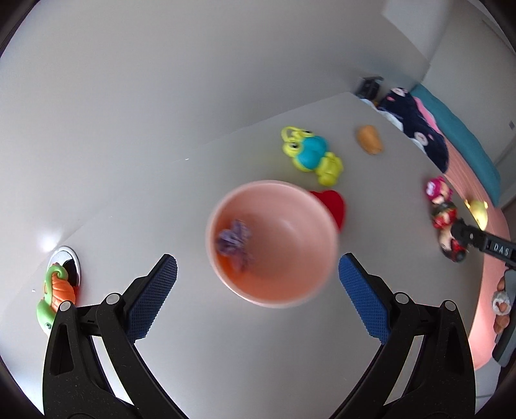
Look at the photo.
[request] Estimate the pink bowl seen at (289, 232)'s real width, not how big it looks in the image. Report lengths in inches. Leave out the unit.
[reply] 3.6
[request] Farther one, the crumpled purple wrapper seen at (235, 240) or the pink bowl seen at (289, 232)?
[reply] pink bowl
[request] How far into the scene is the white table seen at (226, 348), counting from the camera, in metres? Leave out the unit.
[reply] 0.126
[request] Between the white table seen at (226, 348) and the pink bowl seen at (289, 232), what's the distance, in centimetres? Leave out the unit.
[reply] 11.0
